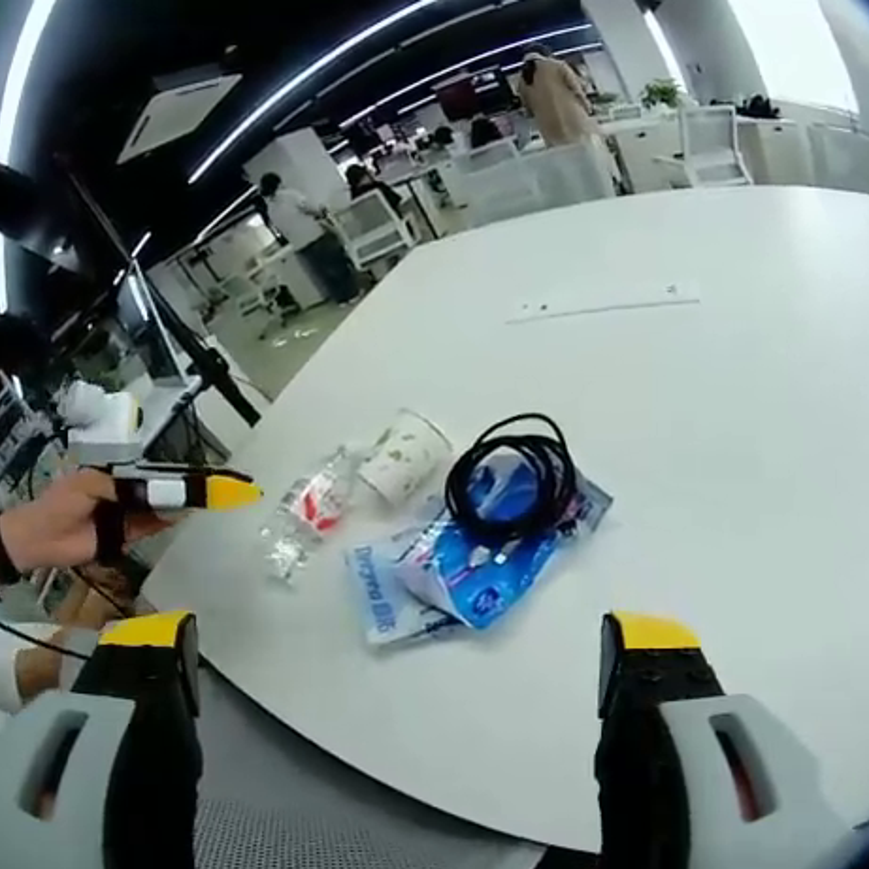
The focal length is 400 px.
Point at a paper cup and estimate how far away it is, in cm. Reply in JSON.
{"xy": [413, 447], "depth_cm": 37.2}
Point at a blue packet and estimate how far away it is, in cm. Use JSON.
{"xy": [472, 579], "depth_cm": 27.3}
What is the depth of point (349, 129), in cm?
300.2
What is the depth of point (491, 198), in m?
1.051
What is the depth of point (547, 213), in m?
0.877
